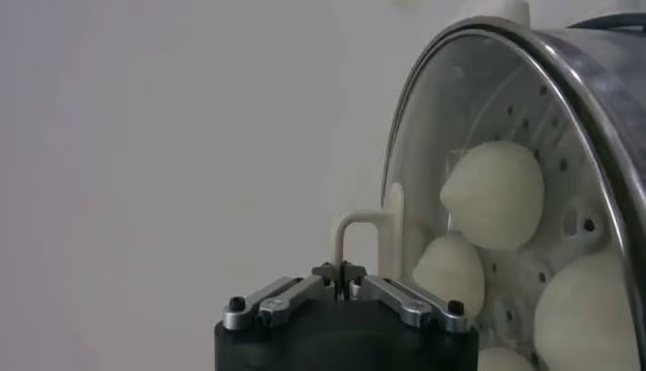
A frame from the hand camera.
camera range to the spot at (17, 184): 0.497 meters
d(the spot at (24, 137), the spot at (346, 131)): 0.484 meters
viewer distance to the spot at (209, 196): 0.508 meters
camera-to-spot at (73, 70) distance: 0.488 meters
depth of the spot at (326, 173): 0.522 meters
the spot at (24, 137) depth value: 0.492 meters
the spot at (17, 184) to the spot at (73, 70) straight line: 0.193 meters
